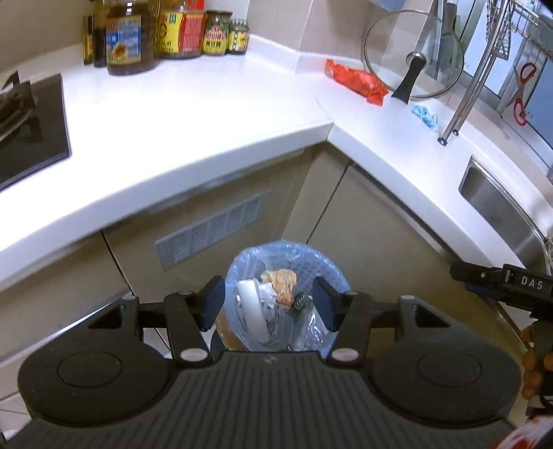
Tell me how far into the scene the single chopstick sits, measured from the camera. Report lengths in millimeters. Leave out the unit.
Not in view.

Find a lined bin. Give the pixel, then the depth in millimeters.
column 286, row 296, 467 millimetres

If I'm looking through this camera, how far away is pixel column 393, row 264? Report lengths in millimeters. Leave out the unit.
440

